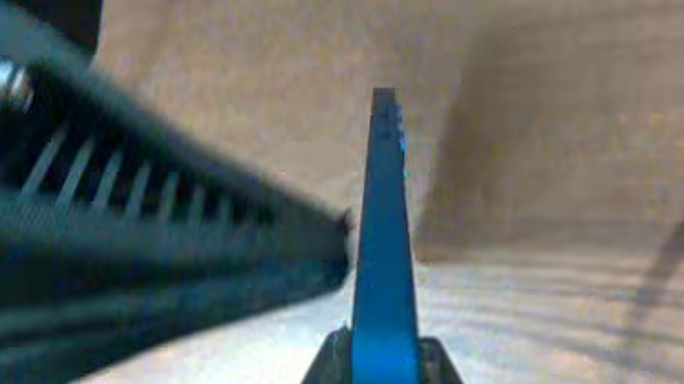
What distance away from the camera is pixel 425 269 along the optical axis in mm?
228

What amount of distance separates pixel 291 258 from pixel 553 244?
0.409 feet

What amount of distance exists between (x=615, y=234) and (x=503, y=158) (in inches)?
1.81

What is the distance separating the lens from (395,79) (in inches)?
9.32

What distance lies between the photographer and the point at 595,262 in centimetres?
18.7

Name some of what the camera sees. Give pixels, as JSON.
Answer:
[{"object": "phone", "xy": [386, 224]}]

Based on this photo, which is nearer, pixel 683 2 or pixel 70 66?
pixel 70 66

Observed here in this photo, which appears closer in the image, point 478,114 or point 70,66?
point 70,66

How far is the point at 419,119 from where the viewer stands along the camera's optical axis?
0.754 feet

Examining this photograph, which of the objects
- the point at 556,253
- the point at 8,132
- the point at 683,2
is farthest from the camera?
the point at 556,253

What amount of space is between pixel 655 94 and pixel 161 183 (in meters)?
0.148

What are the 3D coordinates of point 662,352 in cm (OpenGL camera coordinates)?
(9.7, -4.9, -17.5)

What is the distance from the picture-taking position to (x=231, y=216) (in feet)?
0.342

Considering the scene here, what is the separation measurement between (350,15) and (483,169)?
0.092 m

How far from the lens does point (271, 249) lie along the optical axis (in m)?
0.098

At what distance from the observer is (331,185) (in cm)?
25.7

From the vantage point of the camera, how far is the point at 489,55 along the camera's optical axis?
21.1 cm

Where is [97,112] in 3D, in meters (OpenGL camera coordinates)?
(-0.043, 0.014, -0.109)
